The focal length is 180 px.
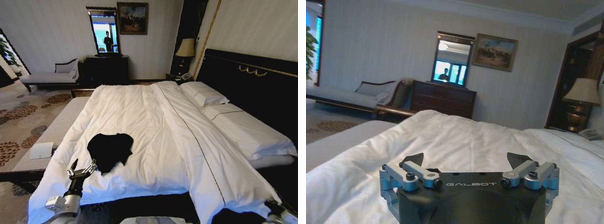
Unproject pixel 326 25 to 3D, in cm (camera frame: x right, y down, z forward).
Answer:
(-262.0, -180.0, 371.9)

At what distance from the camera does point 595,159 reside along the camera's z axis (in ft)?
3.20

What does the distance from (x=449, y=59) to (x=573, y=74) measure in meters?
2.32

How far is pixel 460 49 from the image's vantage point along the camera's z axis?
11.887 feet

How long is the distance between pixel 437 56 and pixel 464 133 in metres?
2.78

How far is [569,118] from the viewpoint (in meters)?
2.49

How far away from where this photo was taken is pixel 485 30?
3.58 meters

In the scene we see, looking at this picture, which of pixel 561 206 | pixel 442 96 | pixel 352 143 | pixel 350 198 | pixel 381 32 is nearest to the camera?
pixel 350 198

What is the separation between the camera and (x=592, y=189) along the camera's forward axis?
76.8cm

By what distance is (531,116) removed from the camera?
3764 mm

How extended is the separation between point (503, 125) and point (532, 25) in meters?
2.04

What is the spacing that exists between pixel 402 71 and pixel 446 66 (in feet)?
2.98

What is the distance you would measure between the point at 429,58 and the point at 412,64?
378 millimetres

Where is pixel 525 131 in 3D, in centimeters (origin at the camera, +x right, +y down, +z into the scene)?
(68.9, 16.9, 179.5)

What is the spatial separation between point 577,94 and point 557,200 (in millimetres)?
2198

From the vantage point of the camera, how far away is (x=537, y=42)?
11.689 ft

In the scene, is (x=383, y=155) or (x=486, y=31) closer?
(x=383, y=155)

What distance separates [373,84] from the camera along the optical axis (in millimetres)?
3756

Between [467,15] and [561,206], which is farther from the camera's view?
[467,15]

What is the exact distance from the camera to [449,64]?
12.077 feet

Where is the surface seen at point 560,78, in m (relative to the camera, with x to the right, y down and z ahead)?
(2.012, -0.679, 3.501)

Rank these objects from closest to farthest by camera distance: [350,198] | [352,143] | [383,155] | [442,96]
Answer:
[350,198], [383,155], [352,143], [442,96]

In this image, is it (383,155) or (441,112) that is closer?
(383,155)
